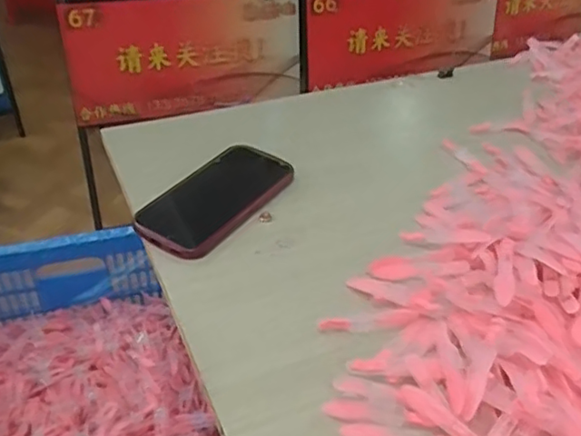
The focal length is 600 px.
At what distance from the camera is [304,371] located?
428mm

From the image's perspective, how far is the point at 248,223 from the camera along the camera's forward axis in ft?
1.802

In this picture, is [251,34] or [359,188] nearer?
[359,188]

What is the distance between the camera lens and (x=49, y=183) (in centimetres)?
168.7

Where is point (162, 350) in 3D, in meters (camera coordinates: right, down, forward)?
(-0.220, 0.228, 1.025)

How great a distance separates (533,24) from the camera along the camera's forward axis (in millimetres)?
1834

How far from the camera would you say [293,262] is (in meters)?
0.509

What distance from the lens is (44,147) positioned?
1.764 meters

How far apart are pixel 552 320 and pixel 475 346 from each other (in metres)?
0.060

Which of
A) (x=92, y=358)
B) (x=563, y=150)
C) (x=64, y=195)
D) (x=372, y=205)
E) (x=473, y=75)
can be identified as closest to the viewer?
(x=372, y=205)

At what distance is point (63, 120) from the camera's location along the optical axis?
183.1cm

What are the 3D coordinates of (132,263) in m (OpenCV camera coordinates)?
(-0.285, 0.083, 1.072)

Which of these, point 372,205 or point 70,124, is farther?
point 70,124

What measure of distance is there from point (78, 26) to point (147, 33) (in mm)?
149

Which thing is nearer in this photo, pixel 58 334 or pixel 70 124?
pixel 58 334

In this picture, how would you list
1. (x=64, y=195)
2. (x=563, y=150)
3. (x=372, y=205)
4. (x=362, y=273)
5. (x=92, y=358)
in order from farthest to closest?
(x=64, y=195) → (x=92, y=358) → (x=563, y=150) → (x=372, y=205) → (x=362, y=273)

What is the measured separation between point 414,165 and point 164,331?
61.0 cm

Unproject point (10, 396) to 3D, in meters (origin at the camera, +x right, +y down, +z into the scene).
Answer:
(-0.445, 0.283, 0.936)

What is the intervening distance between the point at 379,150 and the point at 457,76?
0.705ft

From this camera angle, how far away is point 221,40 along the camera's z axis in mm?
1415

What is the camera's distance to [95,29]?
130.0 cm

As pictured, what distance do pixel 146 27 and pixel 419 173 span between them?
2.970 feet

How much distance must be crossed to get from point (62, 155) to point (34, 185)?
13.6 cm
